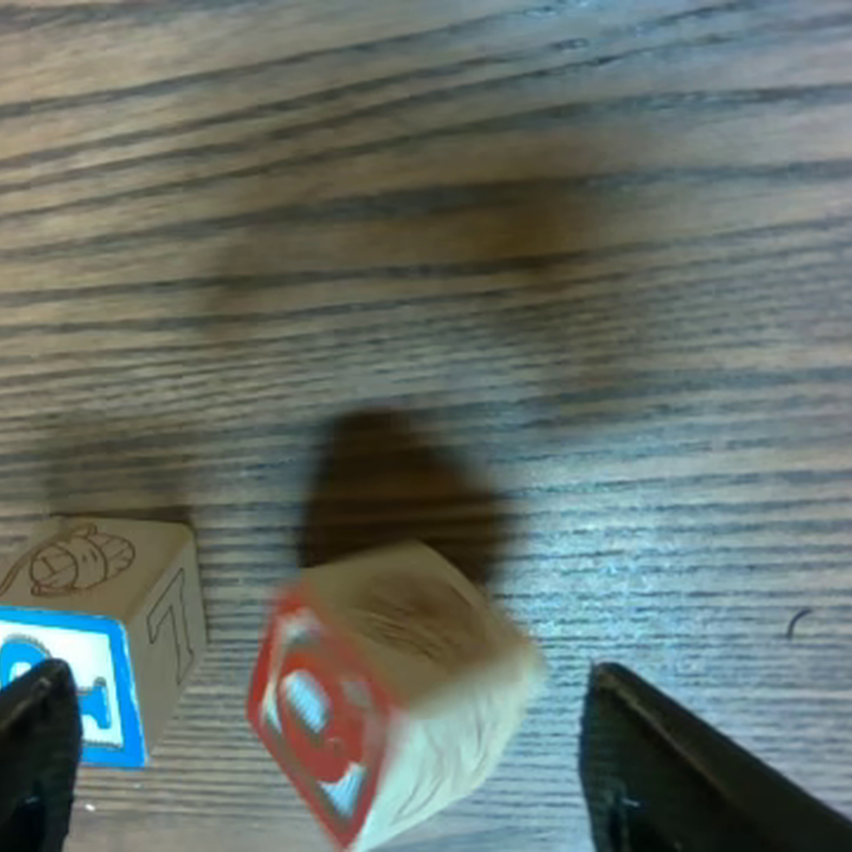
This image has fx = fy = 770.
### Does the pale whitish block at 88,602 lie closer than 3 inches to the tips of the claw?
yes

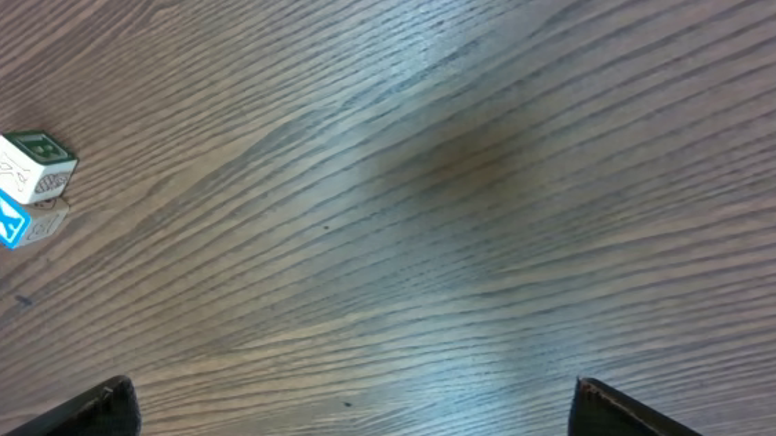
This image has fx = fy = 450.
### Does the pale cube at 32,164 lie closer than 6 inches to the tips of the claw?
no

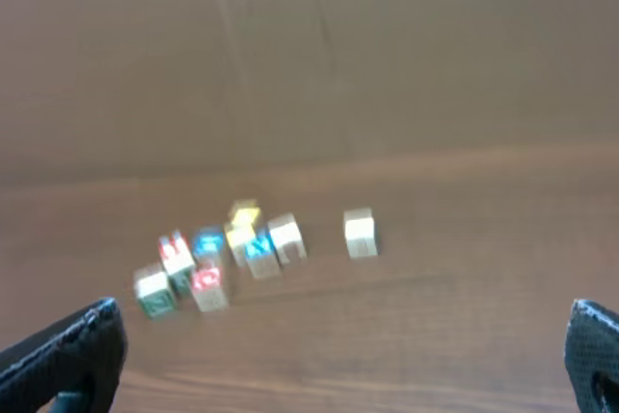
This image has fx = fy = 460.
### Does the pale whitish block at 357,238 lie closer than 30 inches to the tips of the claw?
yes

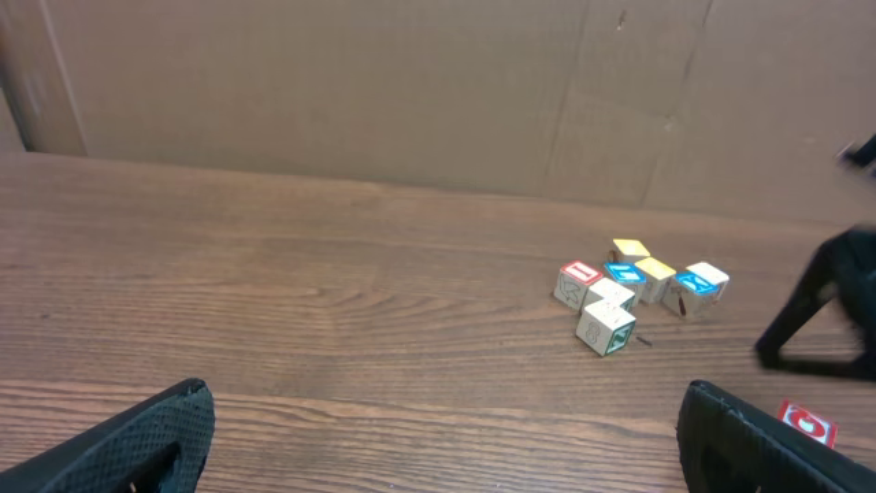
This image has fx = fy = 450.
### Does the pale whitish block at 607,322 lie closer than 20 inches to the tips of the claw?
yes

